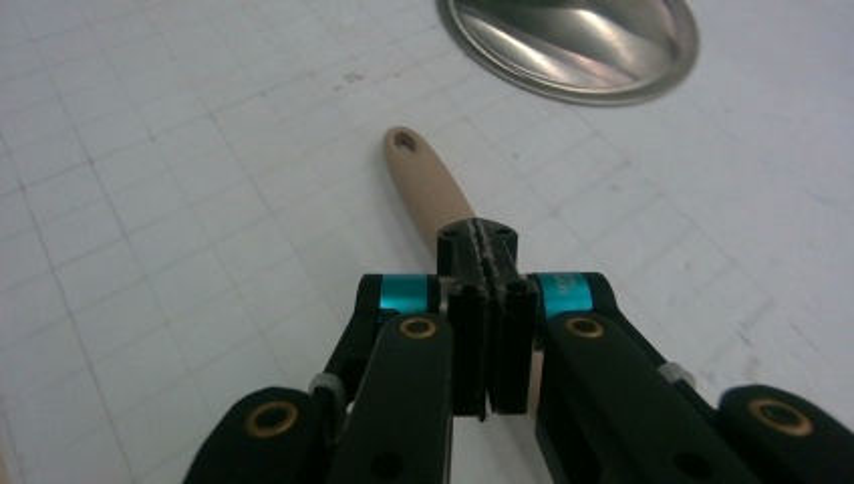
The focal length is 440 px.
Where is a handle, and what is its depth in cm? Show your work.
Location: (432, 194)
Edge pixels: (402, 198), (447, 171)
Span in pixels = sqrt((447 - 402)^2 + (198 - 171)^2) = 52 px
Real span: about 2.1 cm
Depth = focal length * real span / span in pixels = 440 * 2.1 / 52 = 17.8 cm
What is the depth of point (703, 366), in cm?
15.6
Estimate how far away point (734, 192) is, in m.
0.195
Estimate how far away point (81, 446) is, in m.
0.126
